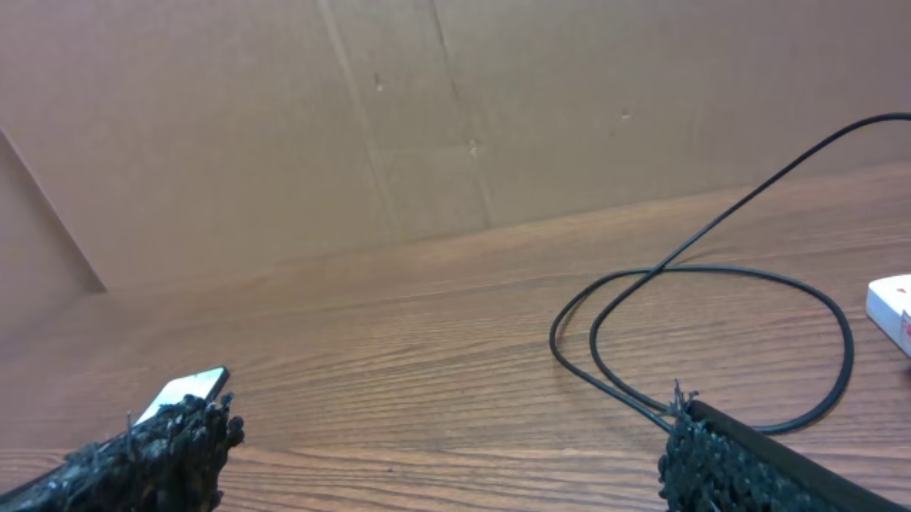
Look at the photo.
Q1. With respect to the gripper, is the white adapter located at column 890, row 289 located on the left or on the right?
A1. right

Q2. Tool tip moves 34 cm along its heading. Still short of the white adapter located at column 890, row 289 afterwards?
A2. no

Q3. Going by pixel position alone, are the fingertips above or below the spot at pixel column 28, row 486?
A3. above

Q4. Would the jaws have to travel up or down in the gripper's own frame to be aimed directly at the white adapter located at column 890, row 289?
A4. down

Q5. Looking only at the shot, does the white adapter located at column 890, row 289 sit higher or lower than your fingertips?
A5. higher

